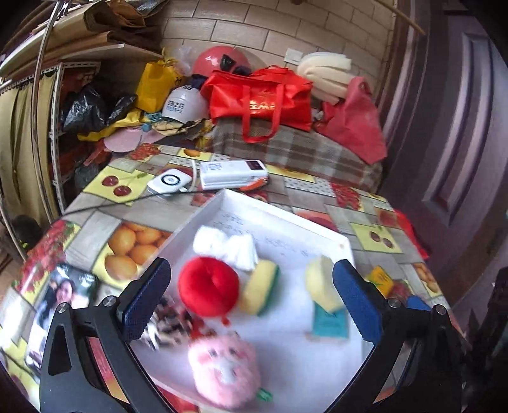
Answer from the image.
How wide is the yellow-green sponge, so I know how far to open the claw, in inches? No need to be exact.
1 inch.
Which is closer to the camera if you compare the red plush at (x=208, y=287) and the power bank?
The red plush.
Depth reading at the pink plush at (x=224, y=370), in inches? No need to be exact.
4 inches.
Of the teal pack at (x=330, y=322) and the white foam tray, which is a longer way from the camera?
The white foam tray.
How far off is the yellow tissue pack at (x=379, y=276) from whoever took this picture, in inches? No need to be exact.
11 inches.
